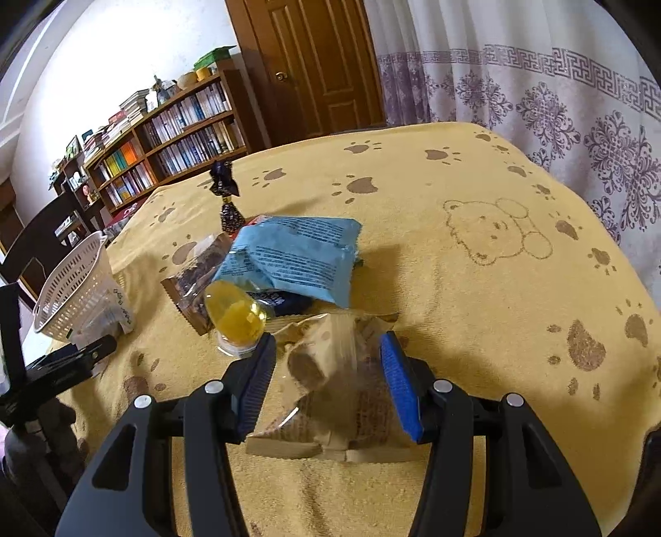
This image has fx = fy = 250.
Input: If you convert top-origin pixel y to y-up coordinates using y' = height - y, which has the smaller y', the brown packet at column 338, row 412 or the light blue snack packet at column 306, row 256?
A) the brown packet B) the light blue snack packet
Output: A
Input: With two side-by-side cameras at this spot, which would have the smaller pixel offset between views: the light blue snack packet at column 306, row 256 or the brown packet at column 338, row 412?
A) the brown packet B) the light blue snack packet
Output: B
